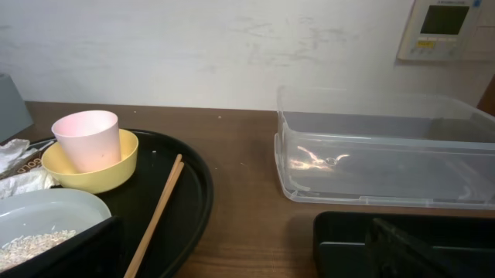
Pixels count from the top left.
**If the chopstick at column 140, row 254 is your reference, is the shallow black tray at column 131, row 200 up or down in this image?**
up

**To align with the stationary gripper, must the pink cup at column 100, row 154 move right?**
yes

**which way from the shallow black tray at column 131, row 200 are the jaws in the image, right or left?**
right

**gripper needs to line up with the chopstick at column 140, row 254. which way should it move sideways, left or right?**
left

**In image coordinates, must the pink cup at column 100, row 154 move up or down to reach the shallow black tray at column 131, row 200?**
down

**Can you tell me whether moving the gripper 0.1 m forward would bring its fingertips beyond the shallow black tray at column 131, row 200?**
no

